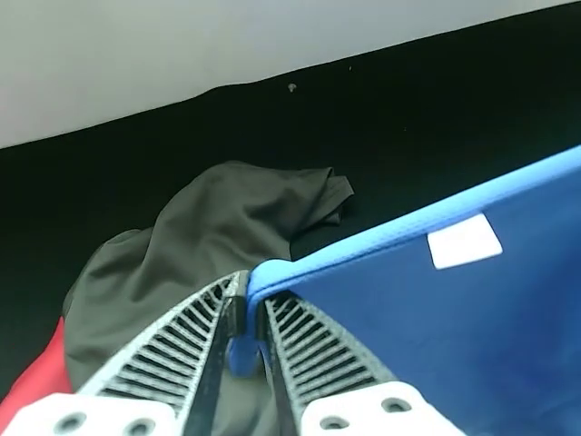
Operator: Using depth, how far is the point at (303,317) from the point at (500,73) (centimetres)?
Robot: They're about 43.5cm apart.
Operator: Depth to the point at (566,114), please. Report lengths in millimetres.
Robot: Around 385mm.
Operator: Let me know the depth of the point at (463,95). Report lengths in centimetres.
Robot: Close to 43.7cm.
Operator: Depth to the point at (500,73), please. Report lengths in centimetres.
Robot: The point at (500,73) sits about 43.6cm away.
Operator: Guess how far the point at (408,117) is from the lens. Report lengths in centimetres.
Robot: Approximately 44.6cm.
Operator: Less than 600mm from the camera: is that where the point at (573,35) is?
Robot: Yep
